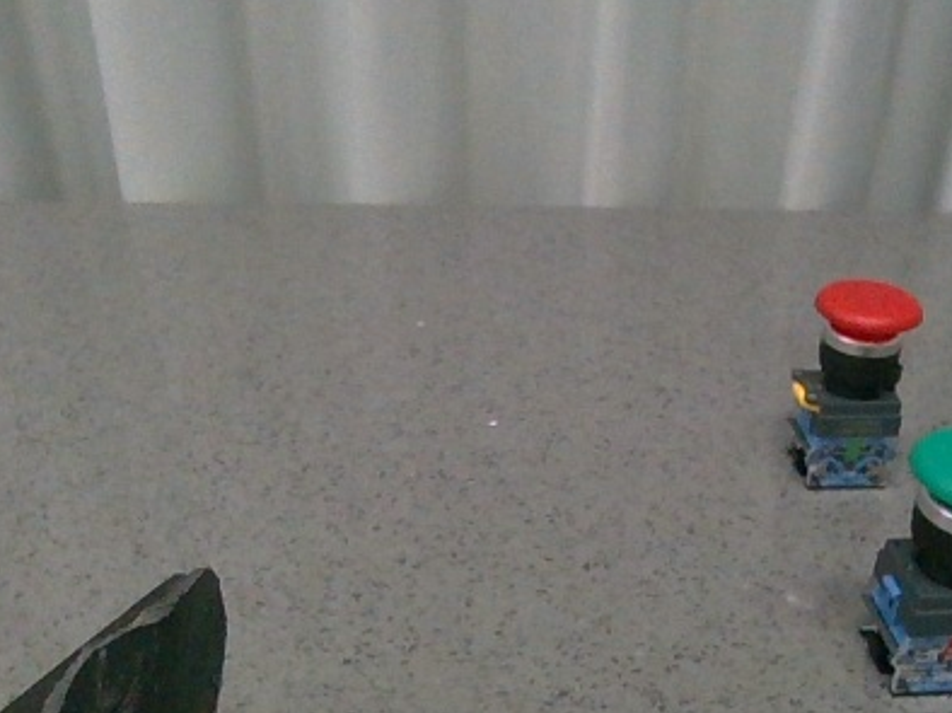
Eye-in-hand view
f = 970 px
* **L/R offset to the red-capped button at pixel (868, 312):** Right 0.119 m
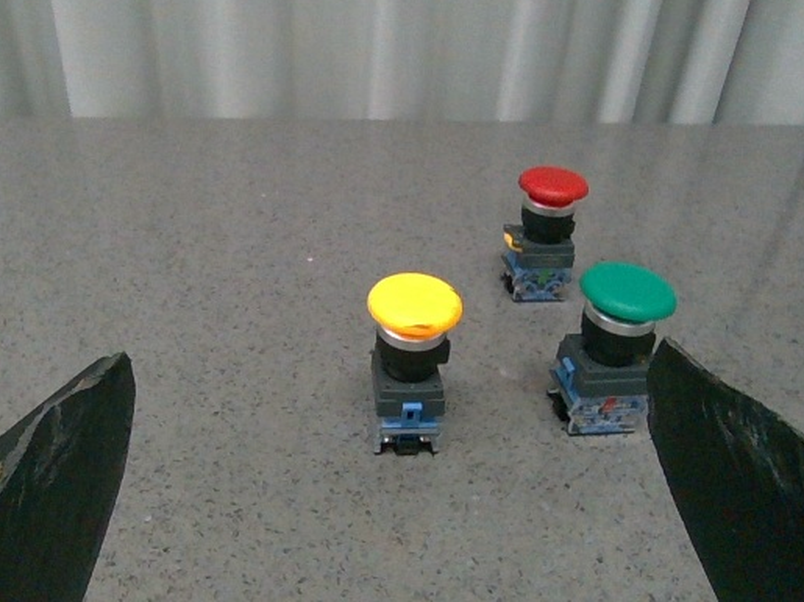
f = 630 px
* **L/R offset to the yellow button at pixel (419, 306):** Right 0.029 m
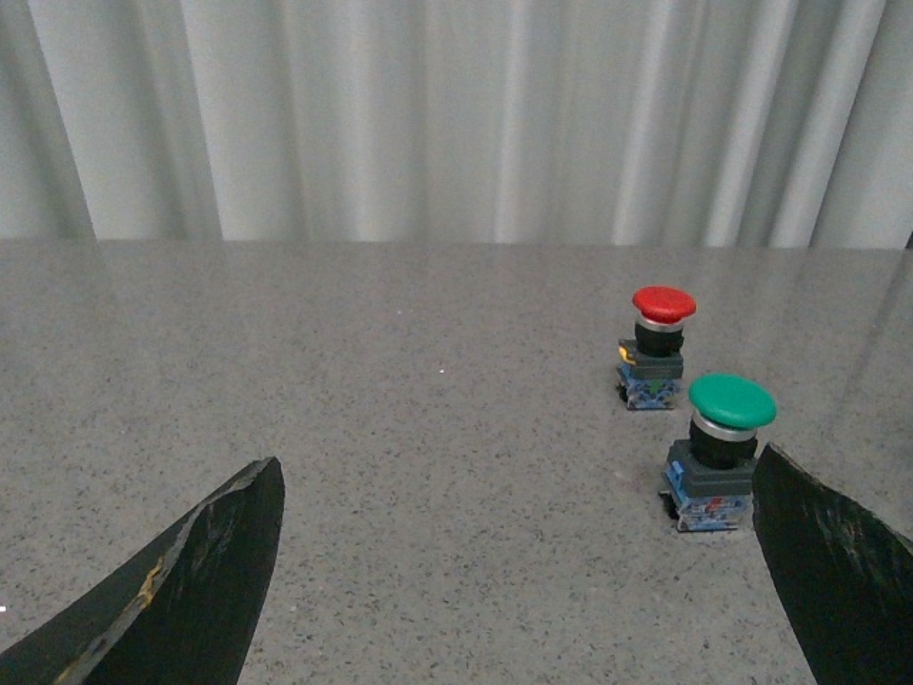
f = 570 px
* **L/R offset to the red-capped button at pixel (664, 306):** Right 0.118 m
